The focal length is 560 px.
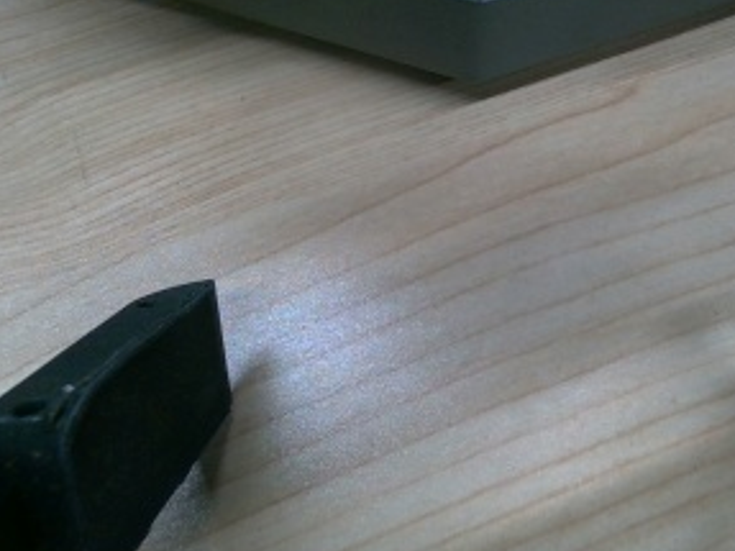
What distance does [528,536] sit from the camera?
0.334ft

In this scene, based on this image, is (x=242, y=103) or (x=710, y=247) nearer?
(x=710, y=247)

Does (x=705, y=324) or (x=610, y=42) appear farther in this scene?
(x=610, y=42)

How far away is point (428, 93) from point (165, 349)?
0.358 feet

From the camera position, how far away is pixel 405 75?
0.162 m

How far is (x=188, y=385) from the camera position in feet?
0.277

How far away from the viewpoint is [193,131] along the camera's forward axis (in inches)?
6.22

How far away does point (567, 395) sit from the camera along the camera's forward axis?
0.112 metres

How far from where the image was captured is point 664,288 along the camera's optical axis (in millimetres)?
118

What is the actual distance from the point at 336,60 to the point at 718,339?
0.129 m

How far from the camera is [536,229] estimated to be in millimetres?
128

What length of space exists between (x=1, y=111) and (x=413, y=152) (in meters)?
0.119

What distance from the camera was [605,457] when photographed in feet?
0.346

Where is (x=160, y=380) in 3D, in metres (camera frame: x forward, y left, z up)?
(0.077, 0.027, -0.014)

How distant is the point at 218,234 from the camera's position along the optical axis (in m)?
0.141

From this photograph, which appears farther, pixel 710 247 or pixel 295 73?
pixel 295 73

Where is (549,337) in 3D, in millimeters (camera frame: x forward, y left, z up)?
(118, -40, -13)

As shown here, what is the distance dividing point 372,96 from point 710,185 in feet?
0.303

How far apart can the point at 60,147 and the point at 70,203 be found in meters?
0.020

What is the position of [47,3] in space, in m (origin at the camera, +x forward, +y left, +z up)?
(0.194, 0.103, 0.089)
